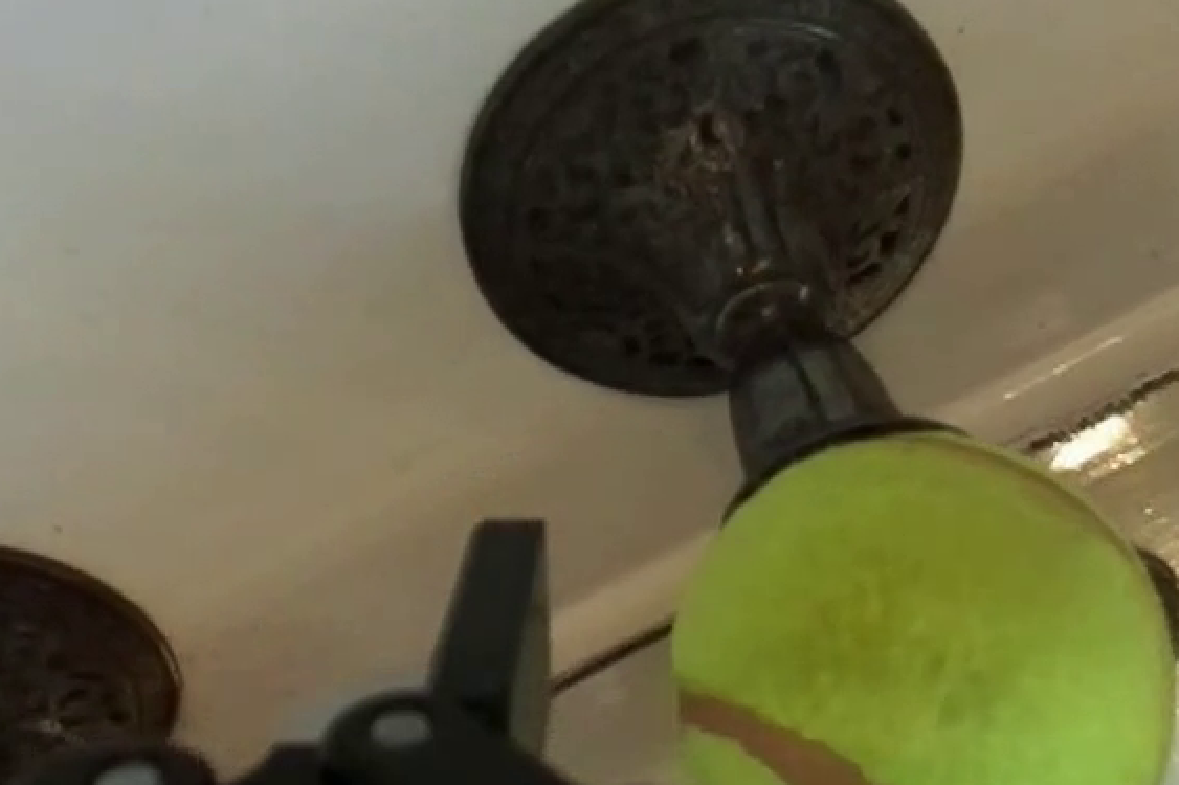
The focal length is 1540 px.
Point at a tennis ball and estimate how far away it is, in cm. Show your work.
Position in the image: (924, 631)
Edge pixels: (679, 701), (1171, 649)
Size in pixels = sqrt((1171 - 679)^2 + (701 - 649)^2) = 495 px
True size: about 5.8 cm
Distance = focal length * true size / size in pixels = 1540 * 5.8 / 495 = 18.0 cm
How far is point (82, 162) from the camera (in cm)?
25.1
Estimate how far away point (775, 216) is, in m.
0.251
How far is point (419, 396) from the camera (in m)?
0.299
